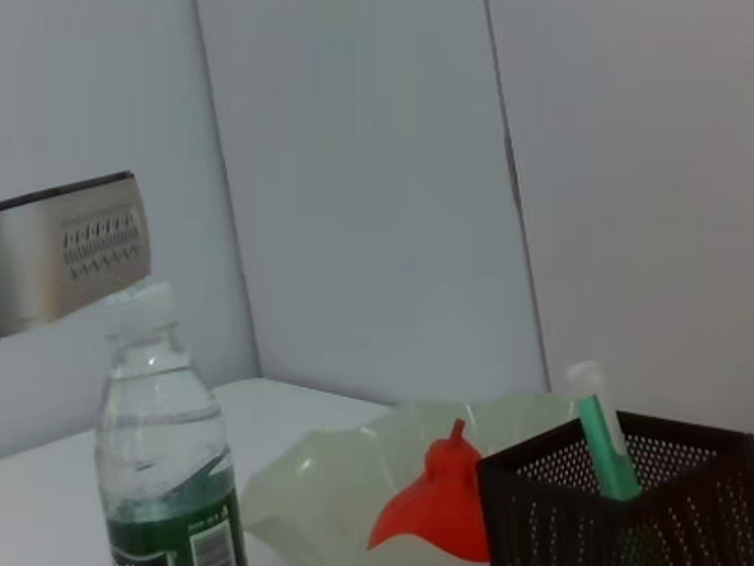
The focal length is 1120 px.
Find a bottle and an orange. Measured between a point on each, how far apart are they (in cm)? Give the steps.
Bottle: at (162, 462), depth ~ 49.2 cm
Orange: at (432, 509), depth ~ 52.0 cm
Gap in the image plane ~ 12.2 cm
Depth gap = 52.0 - 49.2 = 2.8 cm
Total distance = sqrt(gap in the image plane**2 + depth gap**2) = sqrt(12.2**2 + 2.8**2) = 12.5 cm
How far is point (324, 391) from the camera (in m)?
0.967
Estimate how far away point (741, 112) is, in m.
0.588
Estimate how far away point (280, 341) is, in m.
1.027
